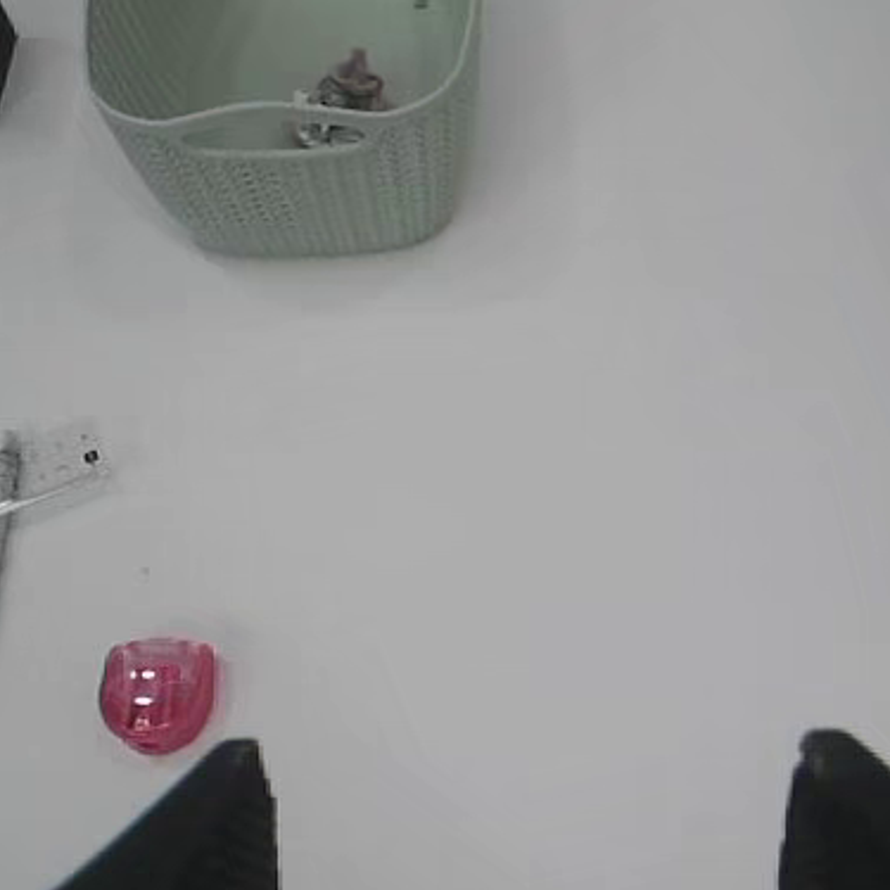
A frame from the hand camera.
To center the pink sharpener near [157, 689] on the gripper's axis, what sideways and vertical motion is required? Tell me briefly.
You'd move 12.5 cm left and 15.1 cm down.
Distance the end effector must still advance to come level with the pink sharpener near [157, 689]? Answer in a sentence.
The fingertips would come level with the pink sharpener near [157, 689] after a forward move of 25.6 cm.
